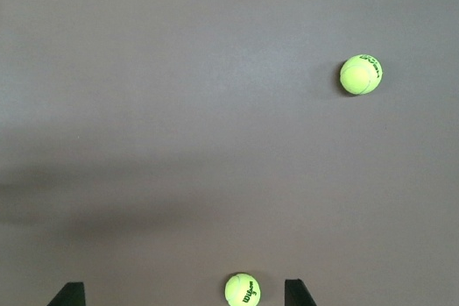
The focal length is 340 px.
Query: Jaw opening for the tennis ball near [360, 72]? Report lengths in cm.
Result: 6.8
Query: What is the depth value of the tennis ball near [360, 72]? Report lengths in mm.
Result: 566
